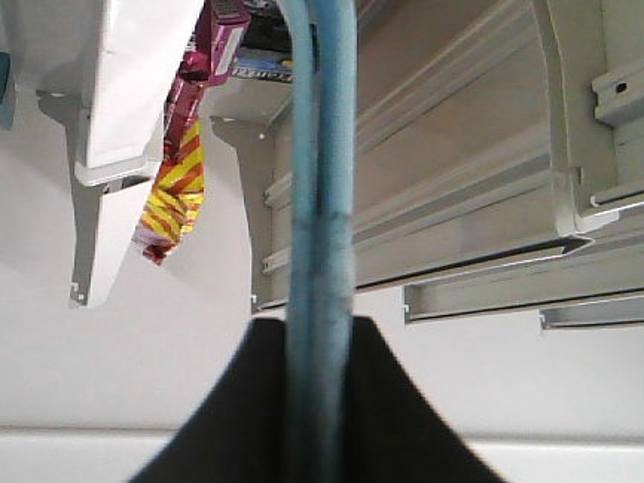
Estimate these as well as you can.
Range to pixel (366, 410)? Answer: approx. 9.3 centimeters
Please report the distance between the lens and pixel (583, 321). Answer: approx. 128.9 centimeters
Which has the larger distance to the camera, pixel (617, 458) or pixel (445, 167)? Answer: pixel (617, 458)
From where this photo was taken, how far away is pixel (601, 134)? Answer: approx. 46.4 centimeters
